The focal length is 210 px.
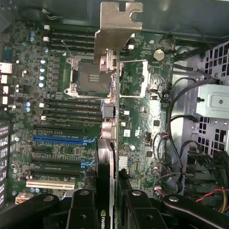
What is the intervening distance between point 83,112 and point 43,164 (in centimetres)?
12.0

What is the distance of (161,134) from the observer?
398 mm

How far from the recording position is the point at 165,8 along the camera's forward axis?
284 millimetres

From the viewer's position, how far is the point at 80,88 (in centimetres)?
37.4

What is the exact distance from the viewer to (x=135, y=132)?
0.392m

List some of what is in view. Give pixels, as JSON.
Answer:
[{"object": "gpu", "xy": [110, 122]}]

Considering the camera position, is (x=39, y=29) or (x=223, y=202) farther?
(x=39, y=29)

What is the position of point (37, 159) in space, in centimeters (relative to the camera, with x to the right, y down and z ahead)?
(-14.0, 8.2, 37.2)

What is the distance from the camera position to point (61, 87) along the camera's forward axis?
14.64 inches

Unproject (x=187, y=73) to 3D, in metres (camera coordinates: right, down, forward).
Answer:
(0.137, -0.077, 0.411)

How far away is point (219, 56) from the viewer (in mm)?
367

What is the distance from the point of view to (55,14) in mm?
334

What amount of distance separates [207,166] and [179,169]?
7.5 cm

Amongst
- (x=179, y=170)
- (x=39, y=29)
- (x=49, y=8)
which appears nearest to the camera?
(x=49, y=8)

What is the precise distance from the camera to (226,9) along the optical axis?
274 millimetres

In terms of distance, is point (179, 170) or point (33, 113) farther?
point (179, 170)

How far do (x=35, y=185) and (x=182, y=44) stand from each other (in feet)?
1.226

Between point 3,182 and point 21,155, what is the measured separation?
5.4cm
